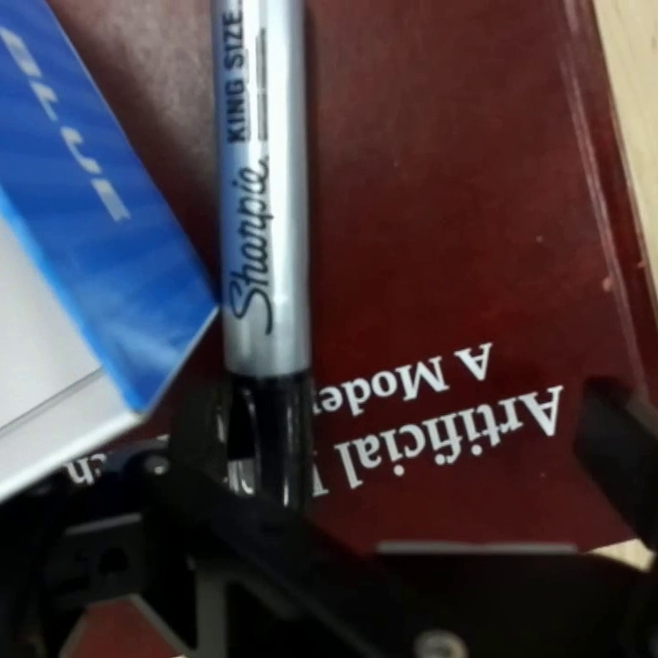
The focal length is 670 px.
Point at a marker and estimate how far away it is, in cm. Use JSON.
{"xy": [264, 191], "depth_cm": 15.4}
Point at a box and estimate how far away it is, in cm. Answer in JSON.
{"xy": [59, 173], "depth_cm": 10.7}
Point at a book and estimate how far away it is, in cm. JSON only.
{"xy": [454, 201], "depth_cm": 16.6}
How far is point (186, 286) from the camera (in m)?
0.15
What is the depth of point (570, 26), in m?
0.16
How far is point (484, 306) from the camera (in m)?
0.17
